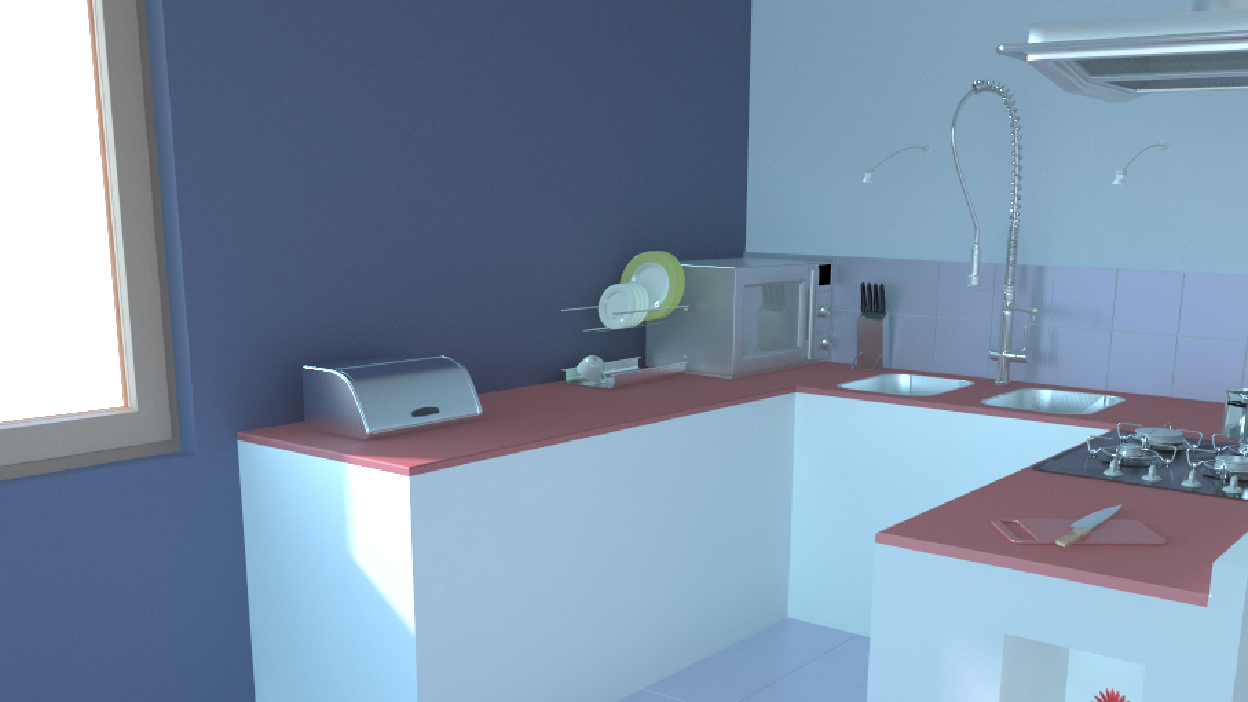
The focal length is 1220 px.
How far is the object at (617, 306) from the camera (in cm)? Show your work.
Edges: (619, 282), (619, 328)
Actual span ≈ 14.0 cm
Span in the image = 328 - 282 = 46 px
Depth = focal length * actual span / span in the image = 1220 * 14.0 / 46 = 371.3 cm
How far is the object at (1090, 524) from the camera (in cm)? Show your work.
Edges: (1063, 547), (1120, 504)
Actual span ≈ 12.6 cm
Span in the image = sqrt((1120 - 1063)^2 + (547 - 504)^2) = 71 px
Depth = focal length * actual span / span in the image = 1220 * 12.6 / 71 = 216.5 cm
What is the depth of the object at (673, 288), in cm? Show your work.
Edges: (668, 252), (665, 316)
Actual span ≈ 20.4 cm
Span in the image = sqrt((668 - 665)^2 + (316 - 252)^2) = 64 px
Depth = focal length * actual span / span in the image = 1220 * 20.4 / 64 = 388.9 cm
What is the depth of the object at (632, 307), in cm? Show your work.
Edges: (632, 281), (631, 327)
Actual span ≈ 13.8 cm
Span in the image = sqrt((632 - 631)^2 + (327 - 281)^2) = 46 px
Depth = focal length * actual span / span in the image = 1220 * 13.8 / 46 = 366.0 cm
